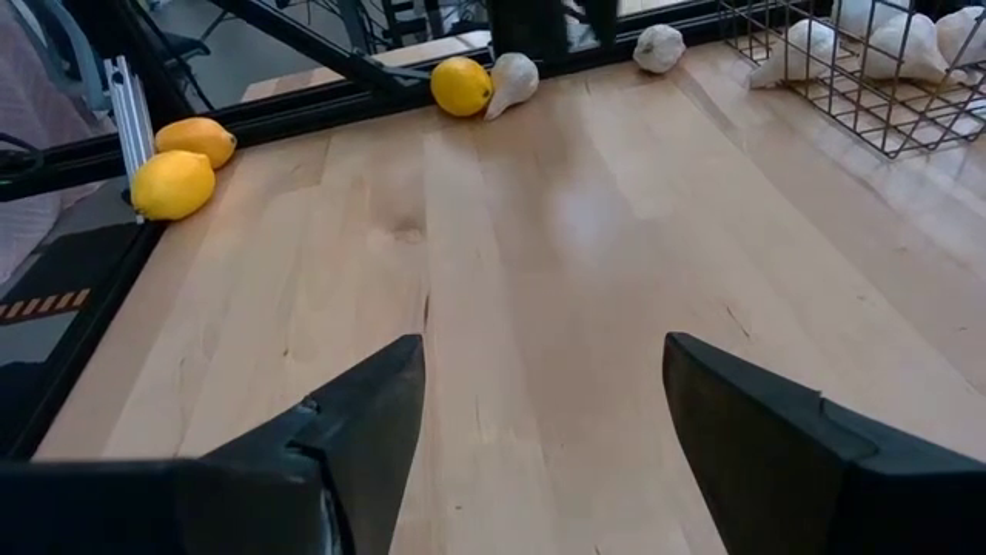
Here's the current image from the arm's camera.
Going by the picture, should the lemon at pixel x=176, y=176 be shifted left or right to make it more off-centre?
Left
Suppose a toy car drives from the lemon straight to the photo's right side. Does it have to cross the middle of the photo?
Yes
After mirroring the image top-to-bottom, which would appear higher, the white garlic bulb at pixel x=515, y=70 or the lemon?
The lemon
